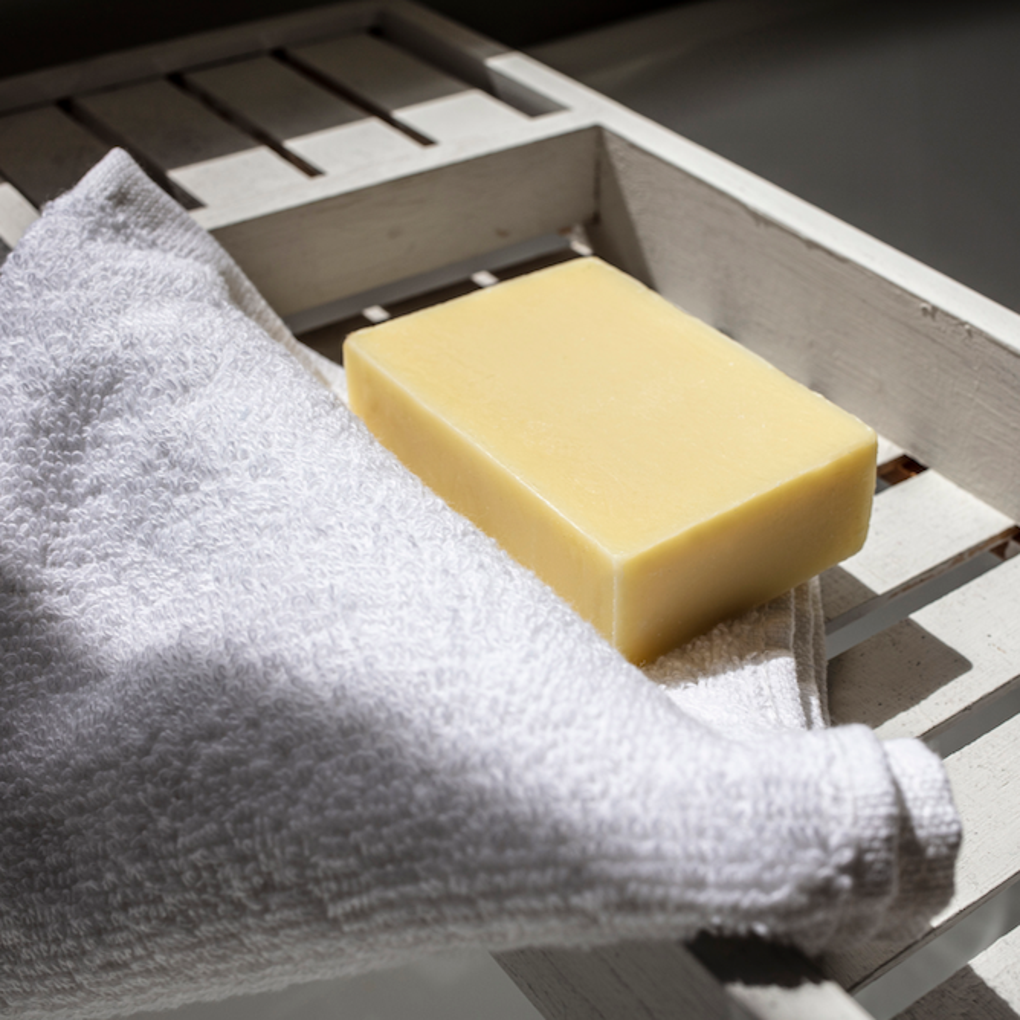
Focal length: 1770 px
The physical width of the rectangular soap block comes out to 5 cm.
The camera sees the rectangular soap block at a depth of 28 cm.
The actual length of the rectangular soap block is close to 9 cm.
